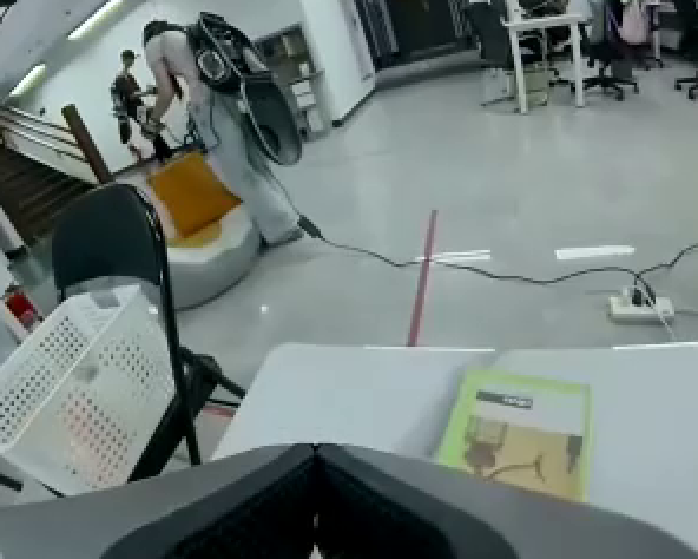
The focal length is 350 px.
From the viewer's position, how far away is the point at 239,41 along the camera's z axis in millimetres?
1416

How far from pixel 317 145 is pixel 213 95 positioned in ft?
7.421

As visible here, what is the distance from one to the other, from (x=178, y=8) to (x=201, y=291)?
410.0 centimetres

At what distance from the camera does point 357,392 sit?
511 millimetres

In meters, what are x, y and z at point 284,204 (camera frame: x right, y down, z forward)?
(-0.337, -0.395, 1.810)

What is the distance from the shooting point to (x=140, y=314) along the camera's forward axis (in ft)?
1.816

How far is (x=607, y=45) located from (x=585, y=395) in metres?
3.407

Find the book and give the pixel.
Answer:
[522,435]

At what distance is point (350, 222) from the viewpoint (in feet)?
6.375

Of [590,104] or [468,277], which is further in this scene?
[590,104]

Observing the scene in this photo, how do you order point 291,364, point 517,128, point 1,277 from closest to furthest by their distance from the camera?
point 291,364 < point 1,277 < point 517,128

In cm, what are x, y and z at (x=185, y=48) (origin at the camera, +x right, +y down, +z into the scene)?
(-73.0, -105.6, 133.6)

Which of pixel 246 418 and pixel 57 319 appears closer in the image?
pixel 246 418

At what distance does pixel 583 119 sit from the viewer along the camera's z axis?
2.311 meters

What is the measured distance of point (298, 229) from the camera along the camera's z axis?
1921 millimetres

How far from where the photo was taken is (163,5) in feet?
11.180

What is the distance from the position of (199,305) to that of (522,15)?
3183mm

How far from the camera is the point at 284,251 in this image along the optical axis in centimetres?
188.8
